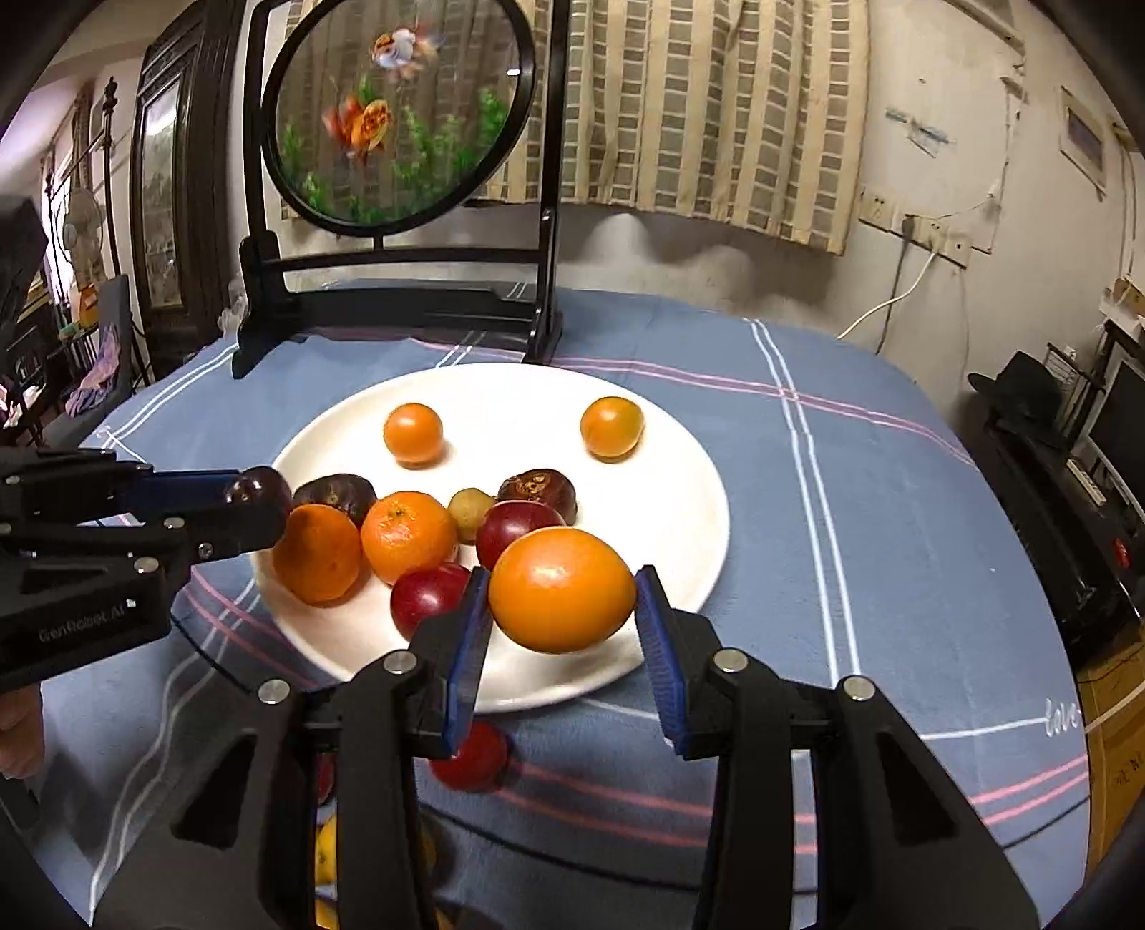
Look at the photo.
> gripper aperture needed for the orange fruit located at [562, 589]?
Around 1.3 in across.
> Which one is farther, camera-wise: the cloth located at [832, 456] or the red tomato located at [474, 770]?
The cloth.
> Could you estimate how far the orange fruit located at [562, 589] is from the camera?
4.0 in from the camera.
> Estimate the camera's range to the plate.
Approximately 9.6 in.
